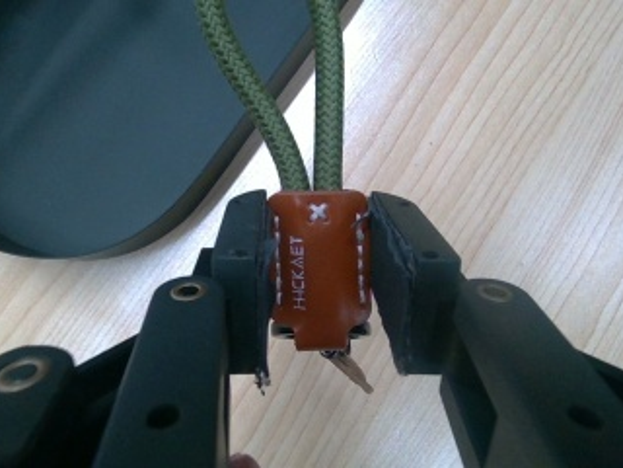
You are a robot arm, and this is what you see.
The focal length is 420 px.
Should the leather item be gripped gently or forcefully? Gently
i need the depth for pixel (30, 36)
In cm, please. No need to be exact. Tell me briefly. I'd estimate 22 cm.
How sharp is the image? Slightly soft and grainy
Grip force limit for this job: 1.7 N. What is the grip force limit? The grip force limit is 1.7 N.
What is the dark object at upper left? Tray
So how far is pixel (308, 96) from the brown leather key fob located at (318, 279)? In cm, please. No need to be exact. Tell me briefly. My estimate is 14 cm.
